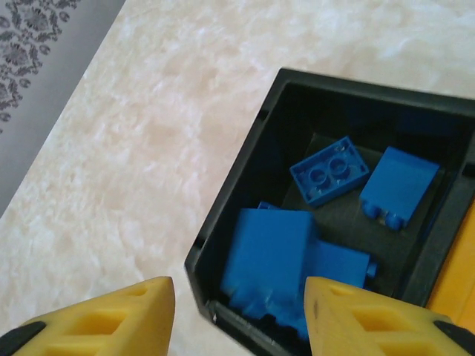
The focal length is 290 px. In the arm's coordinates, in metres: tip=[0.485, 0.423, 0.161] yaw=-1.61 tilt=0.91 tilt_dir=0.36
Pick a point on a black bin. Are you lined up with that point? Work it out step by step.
Black bin: at (309, 110)
Spot straight below the gripper: (326, 291)
Error right in the image ~ 0.011 m (measured in the arm's xy plane; from this camera angle, the point appears left of the landing spot)
Error up in the image ~ 0.121 m
Image right, in the arm's axes = (cos(yaw), sin(yaw)) = (cos(-1.61), sin(-1.61)) = (-0.039, -0.999)
Image up, in the arm's axes = (-sin(yaw), cos(yaw)) = (0.999, -0.039)
Move = error right * image right + error up * image up = 0.011 * (-0.039, -0.999) + 0.121 * (0.999, -0.039) = (0.120, -0.016) m
Target = tip + move = (0.485, 0.423) + (0.120, -0.016) = (0.605, 0.407) m
Length of the move = sqrt(0.120**2 + (-0.016)**2) = 0.121 m
Lined up (within 0.02 m)? 0.121 >= 0.02, so no
